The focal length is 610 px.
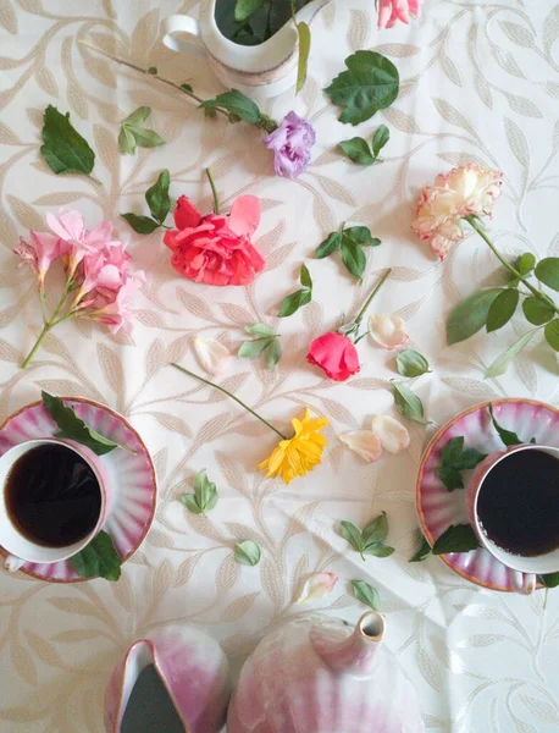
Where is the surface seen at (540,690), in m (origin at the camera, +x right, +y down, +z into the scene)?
(0.30, 0.38, 0.70)

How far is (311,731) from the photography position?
0.51 meters

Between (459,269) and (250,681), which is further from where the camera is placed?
(459,269)

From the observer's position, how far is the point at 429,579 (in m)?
0.70

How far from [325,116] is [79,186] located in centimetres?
30

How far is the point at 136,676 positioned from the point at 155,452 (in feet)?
0.77

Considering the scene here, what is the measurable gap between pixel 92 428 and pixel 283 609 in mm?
303

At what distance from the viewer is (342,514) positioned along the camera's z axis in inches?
27.7

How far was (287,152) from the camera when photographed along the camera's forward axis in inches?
26.4

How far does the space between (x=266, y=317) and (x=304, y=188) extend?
16cm

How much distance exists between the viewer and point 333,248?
70cm

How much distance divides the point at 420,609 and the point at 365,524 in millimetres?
117

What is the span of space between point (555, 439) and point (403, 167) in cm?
35

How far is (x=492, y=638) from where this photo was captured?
703mm

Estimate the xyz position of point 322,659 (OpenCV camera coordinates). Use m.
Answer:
(0.04, 0.26, 0.54)

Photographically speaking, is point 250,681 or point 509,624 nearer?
point 250,681

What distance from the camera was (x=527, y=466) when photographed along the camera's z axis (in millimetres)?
641

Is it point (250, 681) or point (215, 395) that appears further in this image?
point (215, 395)

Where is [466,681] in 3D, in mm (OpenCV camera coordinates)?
(217, 365, 703)

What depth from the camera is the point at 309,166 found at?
705 millimetres

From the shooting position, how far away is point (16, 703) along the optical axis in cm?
71
